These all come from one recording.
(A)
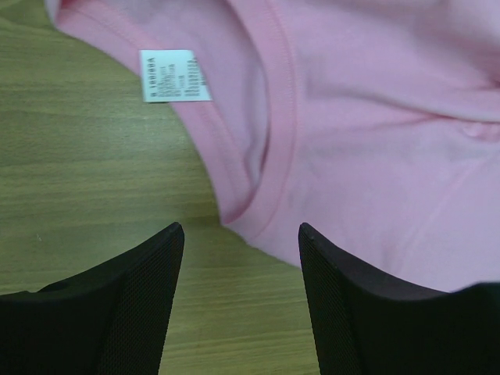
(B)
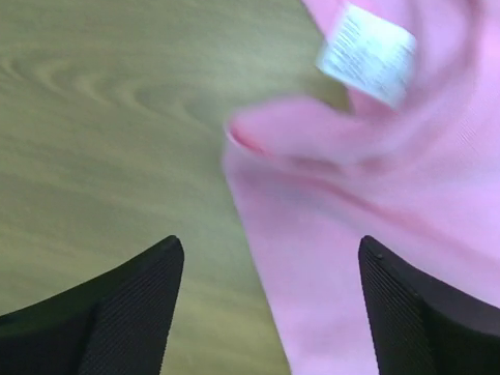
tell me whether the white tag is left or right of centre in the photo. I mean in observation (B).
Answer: right
